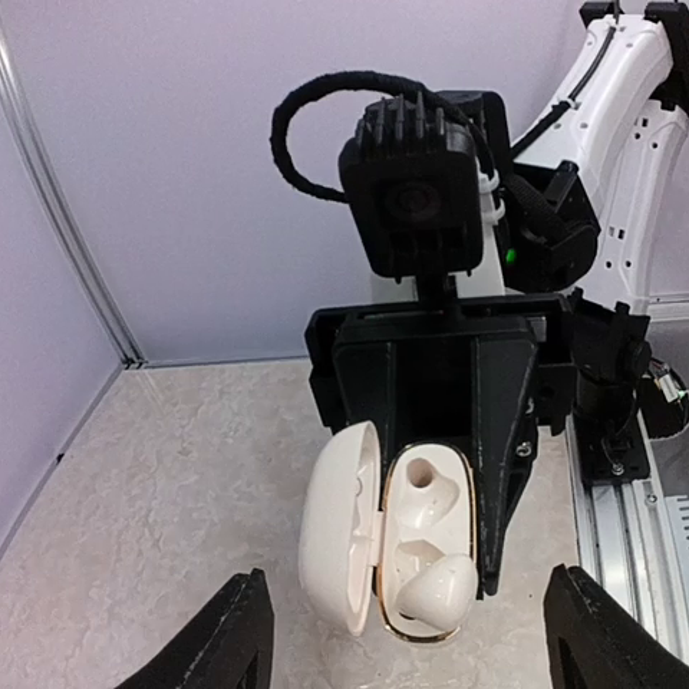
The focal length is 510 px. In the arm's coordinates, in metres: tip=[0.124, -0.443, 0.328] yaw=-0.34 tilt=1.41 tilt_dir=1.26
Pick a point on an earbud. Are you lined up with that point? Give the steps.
Earbud: pixel (438, 596)
Going straight down, the gripper lands at: (414, 614)
Error right in the picture ≈ 0.006 m
Error up in the picture ≈ 0.003 m
Picture right, in the arm's axes = (cos(yaw), sin(yaw)) = (cos(-0.34), sin(-0.34)) = (0.943, -0.333)
Picture up, in the arm's axes = (-sin(yaw), cos(yaw)) = (0.333, 0.943)
Move = error right × picture right + error up × picture up = 0.006 × (0.943, -0.333) + 0.003 × (0.333, 0.943) = (0.007, 0.001) m
Goal = tip + move = (0.124, -0.443) + (0.007, 0.001) = (0.131, -0.442) m
Length of the move = √(0.007² + 0.001²) = 0.007 m
Lined up (within 0.02 m)? 0.007 < 0.02, so yes
